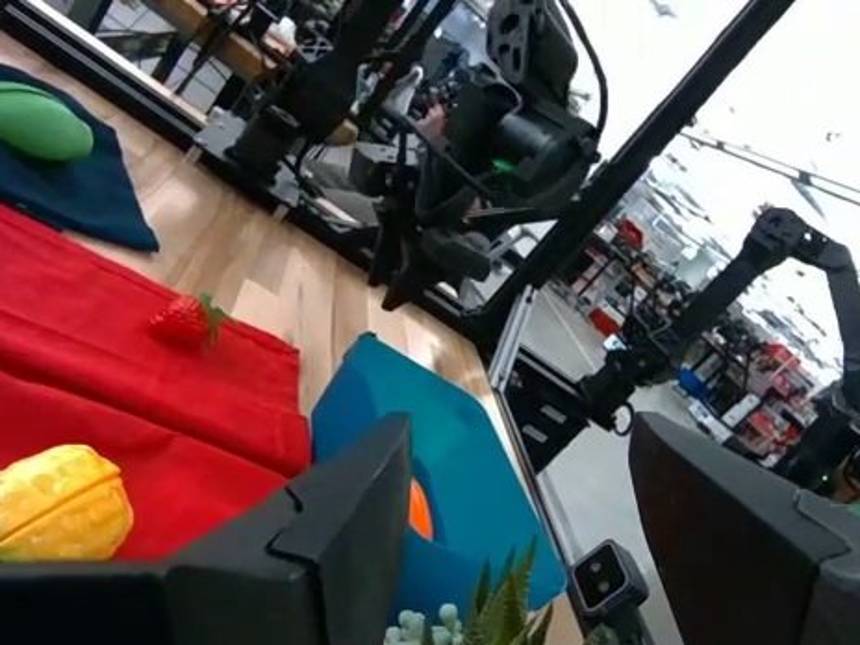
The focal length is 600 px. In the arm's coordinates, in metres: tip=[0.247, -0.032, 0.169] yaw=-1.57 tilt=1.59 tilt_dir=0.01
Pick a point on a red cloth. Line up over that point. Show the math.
Red cloth: pixel (26, 369)
Going straight down, the gripper lands: below the image
Error right in the image ≈ -0.142 m
Error up in the image ≈ 0.165 m
Image right, in the arm's axes = (cos(yaw), sin(yaw)) = (cos(-1.57), sin(-1.57)) = (0.001, -1.000)
Image up, in the arm's axes = (-sin(yaw), cos(yaw)) = (1.000, 0.001)
Move = error right * image right + error up * image up = -0.142 * (0.001, -1.000) + 0.165 * (1.000, 0.001) = (0.165, 0.142) m
New position = tip + move = (0.247, -0.032) + (0.165, 0.142) = (0.412, 0.110) m
Length of the move = sqrt(0.165^2 + 0.142^2) = 0.218 m
Already lined up (within 0.02 m)? 0.218 >= 0.02, so no
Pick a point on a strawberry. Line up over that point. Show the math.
Strawberry: pixel (188, 321)
Going straight down, the gripper lands: below the image
Error right in the image ≈ -0.115 m
Error up in the image ≈ 0.270 m
Image right, in the arm's axes = (cos(yaw), sin(yaw)) = (cos(-1.57), sin(-1.57)) = (0.001, -1.000)
Image up, in the arm's axes = (-sin(yaw), cos(yaw)) = (1.000, 0.001)
Move = error right * image right + error up * image up = -0.115 * (0.001, -1.000) + 0.270 * (1.000, 0.001) = (0.270, 0.115) m
New position = tip + move = (0.247, -0.032) + (0.270, 0.115) = (0.517, 0.083) m
Length of the move = sqrt(0.270^2 + 0.115^2) = 0.293 m
Already lined up (within 0.02 m)? 0.293 >= 0.02, so no
